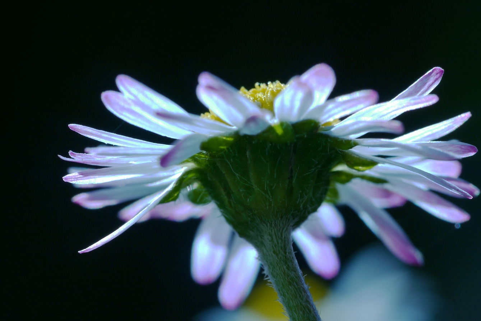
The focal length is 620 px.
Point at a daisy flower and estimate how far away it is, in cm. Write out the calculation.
Location: (269, 119)
Edge pixels: (60, 157), (476, 151)
Apparent size = √((476 - 60)² + (157 - 151)²) = 416 px
True size ≈ 2.2 cm
Distance from the camera = focal length × true size / apparent size = 620 × 2.2 / 416 = 3.3 cm
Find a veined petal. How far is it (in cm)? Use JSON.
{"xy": [121, 174], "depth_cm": 3.2}
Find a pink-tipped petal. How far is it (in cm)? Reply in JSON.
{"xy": [384, 111], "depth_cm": 3.0}
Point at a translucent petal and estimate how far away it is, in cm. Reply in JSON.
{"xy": [382, 225], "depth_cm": 4.0}
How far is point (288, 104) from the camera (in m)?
0.029
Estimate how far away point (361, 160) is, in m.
0.033
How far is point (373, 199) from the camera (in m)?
0.040
